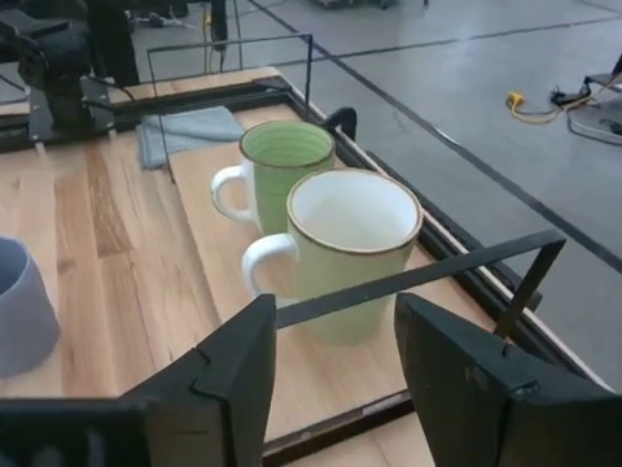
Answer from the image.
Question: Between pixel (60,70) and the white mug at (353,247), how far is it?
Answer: They're about 54 cm apart.

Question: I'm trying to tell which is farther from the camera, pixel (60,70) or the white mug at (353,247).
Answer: I'd go with pixel (60,70).

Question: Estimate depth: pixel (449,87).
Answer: Roughly 306 cm from the viewpoint.

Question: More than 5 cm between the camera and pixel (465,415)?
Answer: yes

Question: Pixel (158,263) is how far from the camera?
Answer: I'd say 47 cm.

